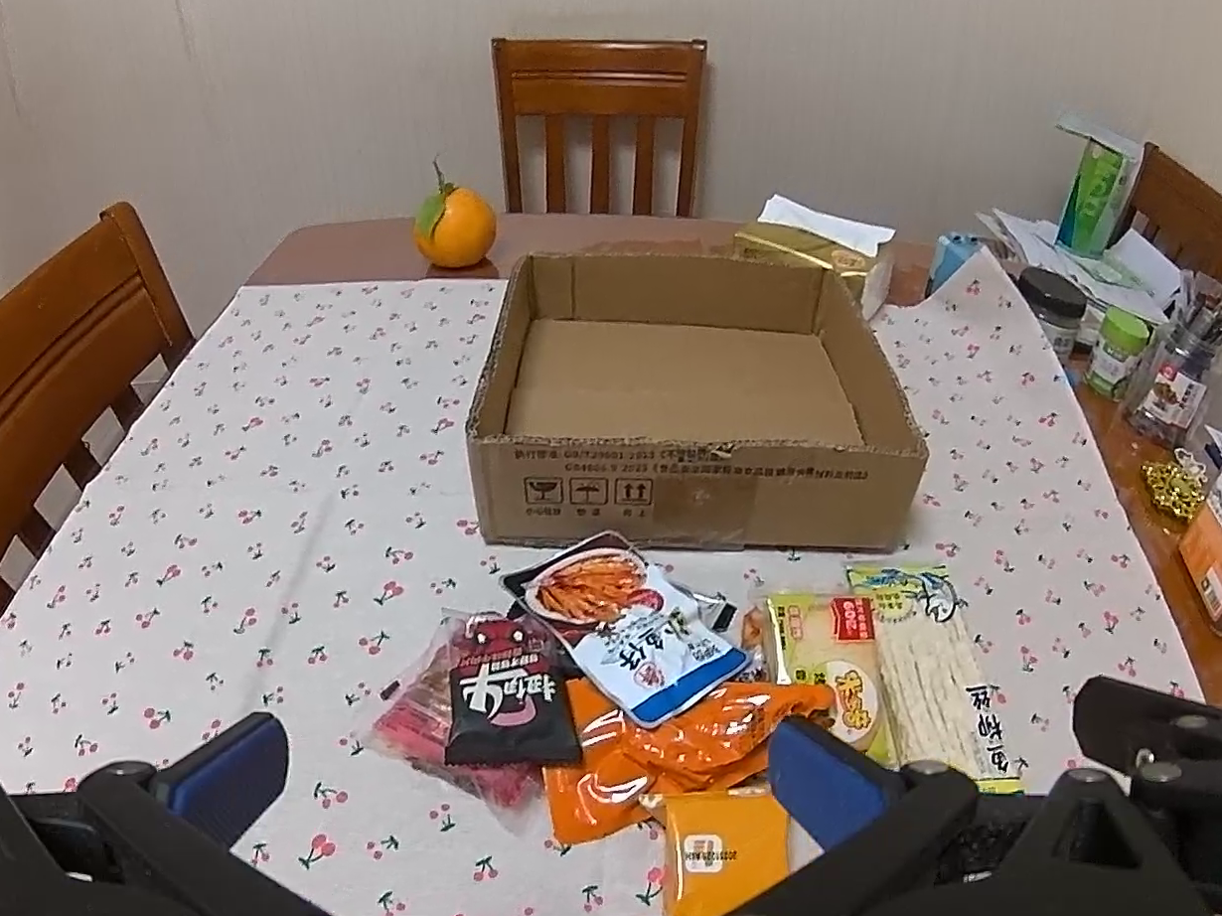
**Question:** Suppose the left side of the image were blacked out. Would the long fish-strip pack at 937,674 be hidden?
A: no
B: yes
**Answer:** A: no

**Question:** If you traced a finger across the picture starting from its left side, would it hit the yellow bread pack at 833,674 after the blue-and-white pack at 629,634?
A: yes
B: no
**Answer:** A: yes

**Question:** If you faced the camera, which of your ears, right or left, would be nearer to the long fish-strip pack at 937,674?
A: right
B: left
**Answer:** B: left

